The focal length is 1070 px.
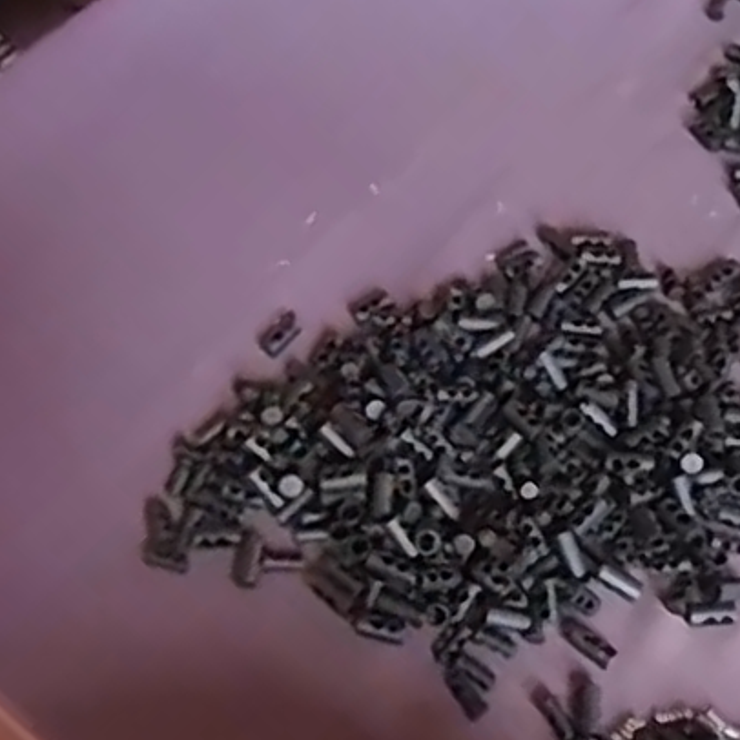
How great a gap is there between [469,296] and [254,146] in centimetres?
14.1

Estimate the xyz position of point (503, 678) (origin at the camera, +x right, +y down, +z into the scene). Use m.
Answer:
(0.050, 0.114, 0.387)

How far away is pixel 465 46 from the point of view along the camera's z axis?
0.583 meters

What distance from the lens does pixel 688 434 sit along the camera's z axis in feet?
1.389

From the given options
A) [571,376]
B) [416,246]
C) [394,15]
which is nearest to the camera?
[571,376]

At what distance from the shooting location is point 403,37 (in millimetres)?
583

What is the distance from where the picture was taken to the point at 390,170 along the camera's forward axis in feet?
1.749

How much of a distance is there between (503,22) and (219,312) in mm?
239

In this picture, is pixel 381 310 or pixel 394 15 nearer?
pixel 381 310

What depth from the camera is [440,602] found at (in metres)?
0.397

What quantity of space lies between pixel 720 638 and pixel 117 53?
1.341ft

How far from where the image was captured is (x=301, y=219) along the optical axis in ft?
1.702

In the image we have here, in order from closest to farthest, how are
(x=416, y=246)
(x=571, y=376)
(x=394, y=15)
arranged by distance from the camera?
(x=571, y=376) → (x=416, y=246) → (x=394, y=15)

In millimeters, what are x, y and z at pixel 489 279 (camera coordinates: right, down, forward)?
(56, -41, 490)

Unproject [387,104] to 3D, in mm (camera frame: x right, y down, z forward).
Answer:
(11, -136, 557)

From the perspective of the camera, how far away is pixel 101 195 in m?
0.525

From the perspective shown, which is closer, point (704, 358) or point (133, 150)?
point (704, 358)

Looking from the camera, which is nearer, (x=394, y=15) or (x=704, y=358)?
(x=704, y=358)

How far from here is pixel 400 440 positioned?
43.0cm

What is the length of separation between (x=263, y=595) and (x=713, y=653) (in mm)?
172

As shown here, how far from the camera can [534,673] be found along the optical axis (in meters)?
0.386

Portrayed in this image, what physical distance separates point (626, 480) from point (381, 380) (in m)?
0.109

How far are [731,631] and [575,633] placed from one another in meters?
0.060
